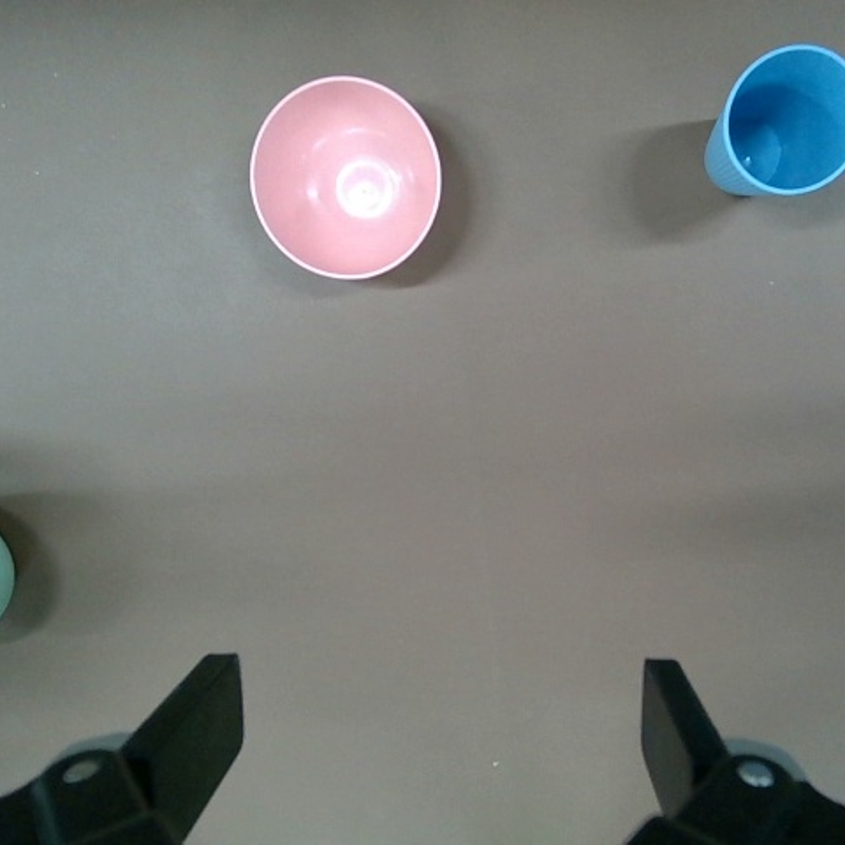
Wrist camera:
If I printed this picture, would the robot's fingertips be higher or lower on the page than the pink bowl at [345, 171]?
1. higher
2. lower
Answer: 2
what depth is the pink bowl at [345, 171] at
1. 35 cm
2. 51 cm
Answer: 2
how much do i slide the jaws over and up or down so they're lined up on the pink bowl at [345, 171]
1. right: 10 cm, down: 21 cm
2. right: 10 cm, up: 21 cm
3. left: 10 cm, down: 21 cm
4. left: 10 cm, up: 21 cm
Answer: 4
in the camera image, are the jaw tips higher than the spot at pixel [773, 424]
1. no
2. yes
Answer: 1
